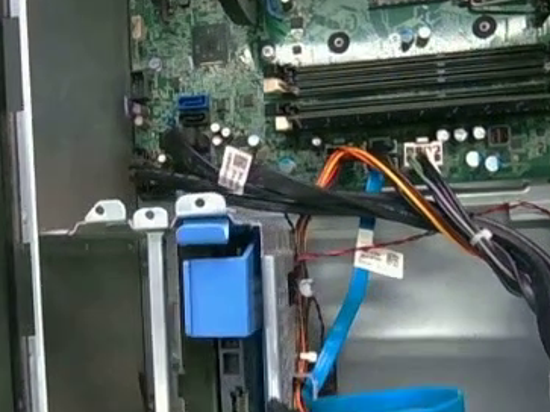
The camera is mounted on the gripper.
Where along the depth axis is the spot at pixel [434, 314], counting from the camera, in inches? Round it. Roughly 13 inches.
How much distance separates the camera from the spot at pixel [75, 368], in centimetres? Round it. Roughly 26 centimetres.
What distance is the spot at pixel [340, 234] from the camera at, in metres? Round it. Roughly 0.34 metres.
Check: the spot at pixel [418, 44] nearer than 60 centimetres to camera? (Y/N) Y.
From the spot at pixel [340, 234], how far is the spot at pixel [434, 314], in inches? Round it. Roughly 3 inches.
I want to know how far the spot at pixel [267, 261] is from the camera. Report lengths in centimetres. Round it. Roughly 21 centimetres.
